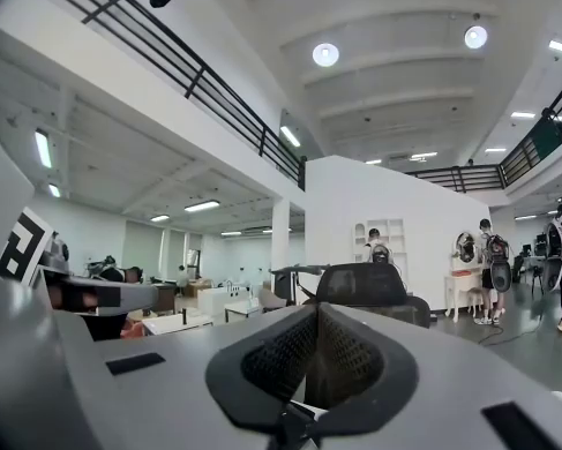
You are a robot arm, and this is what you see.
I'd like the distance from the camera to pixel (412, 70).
About 300.5 cm

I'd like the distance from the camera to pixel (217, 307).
About 451.5 cm

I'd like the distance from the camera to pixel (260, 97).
About 342.8 cm

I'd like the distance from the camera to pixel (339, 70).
About 378.0 cm

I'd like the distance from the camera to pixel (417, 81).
About 323.2 cm

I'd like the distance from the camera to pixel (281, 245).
About 322.6 cm

